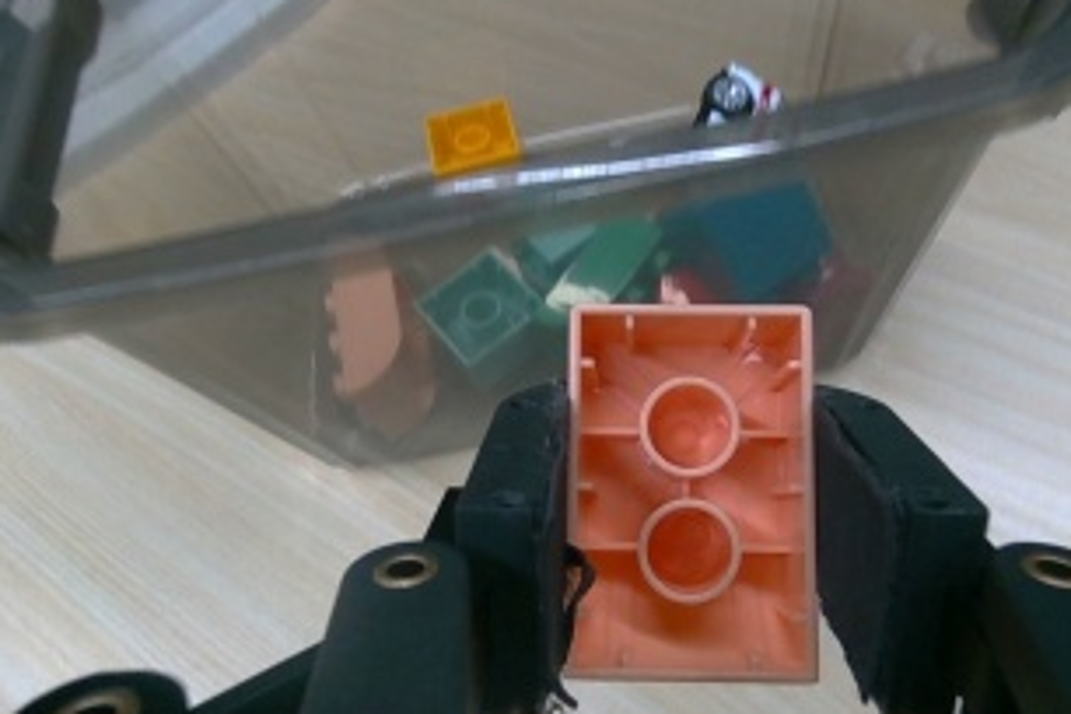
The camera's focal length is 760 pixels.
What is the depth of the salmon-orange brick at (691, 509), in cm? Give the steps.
Real span ≈ 4.7 cm
Endpoints: (691, 309), (691, 677)
Apparent span = 677 - 309 = 368 px
Distance = focal length · real span / apparent span = 760 · 4.7 / 368 = 9.7 cm
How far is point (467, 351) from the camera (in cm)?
18.7
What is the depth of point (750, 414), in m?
0.10
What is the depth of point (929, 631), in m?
0.07
